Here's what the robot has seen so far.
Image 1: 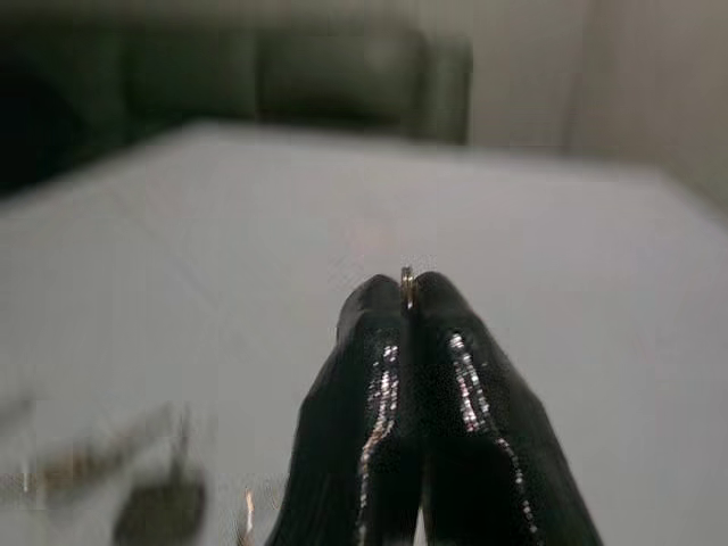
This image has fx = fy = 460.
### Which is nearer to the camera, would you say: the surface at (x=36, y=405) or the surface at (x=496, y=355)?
The surface at (x=496, y=355).

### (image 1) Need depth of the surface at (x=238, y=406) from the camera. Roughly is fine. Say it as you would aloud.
Two hundred forty millimetres.

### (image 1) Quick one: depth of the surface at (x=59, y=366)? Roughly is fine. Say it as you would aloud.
Two hundred sixty-seven millimetres.

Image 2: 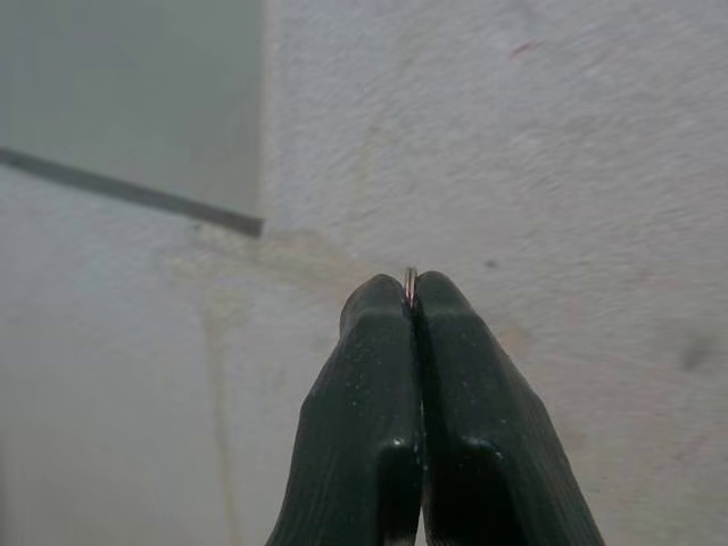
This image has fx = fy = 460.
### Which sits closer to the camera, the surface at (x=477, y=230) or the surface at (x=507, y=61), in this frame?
The surface at (x=507, y=61).

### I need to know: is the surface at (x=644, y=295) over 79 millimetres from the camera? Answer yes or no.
Yes.

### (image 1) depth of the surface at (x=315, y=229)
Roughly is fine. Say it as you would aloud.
Four hundred fifty-three millimetres.

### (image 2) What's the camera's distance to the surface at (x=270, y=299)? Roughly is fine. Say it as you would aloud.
Two hundred twenty-eight millimetres.

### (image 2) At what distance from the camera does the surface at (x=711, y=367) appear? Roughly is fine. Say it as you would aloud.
One hundred sixty-six millimetres.

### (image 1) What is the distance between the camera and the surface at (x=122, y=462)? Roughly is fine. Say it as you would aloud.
Two hundred eight millimetres.

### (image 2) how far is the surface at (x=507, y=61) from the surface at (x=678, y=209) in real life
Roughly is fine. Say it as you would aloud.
Seventy-two millimetres.

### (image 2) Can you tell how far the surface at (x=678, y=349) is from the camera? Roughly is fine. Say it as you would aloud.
One hundred sixty-seven millimetres.

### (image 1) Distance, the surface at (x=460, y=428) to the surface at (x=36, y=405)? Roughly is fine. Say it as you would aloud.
Two hundred fifty-nine millimetres.

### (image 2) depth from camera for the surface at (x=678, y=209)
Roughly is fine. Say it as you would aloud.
One hundred forty-eight millimetres.

